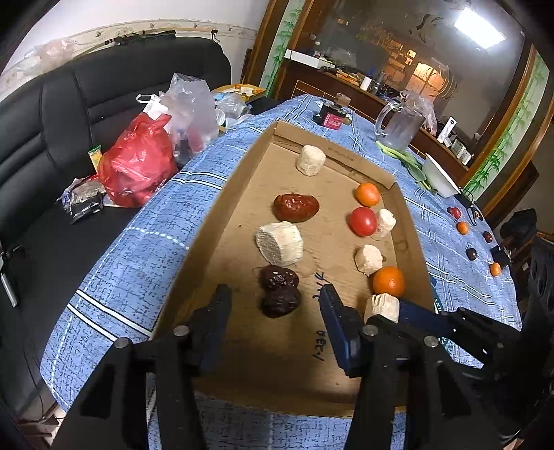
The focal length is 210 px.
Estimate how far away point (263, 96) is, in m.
1.078
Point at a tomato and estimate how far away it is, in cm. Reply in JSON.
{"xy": [363, 221], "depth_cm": 20.8}
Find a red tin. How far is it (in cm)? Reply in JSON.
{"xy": [332, 115], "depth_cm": 40.0}
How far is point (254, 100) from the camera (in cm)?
100.1
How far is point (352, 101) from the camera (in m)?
0.902
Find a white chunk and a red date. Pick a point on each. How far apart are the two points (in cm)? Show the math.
White chunk: at (381, 306), depth ≈ 13.5 cm
Red date: at (296, 206), depth ≈ 18.4 cm
Offset in the image plane ≈ 9.7 cm
Depth offset = 18.4 - 13.5 = 4.9 cm
Total distance = √(offset in the image plane² + depth offset²) = √(9.7² + 4.9²) = 10.9 cm
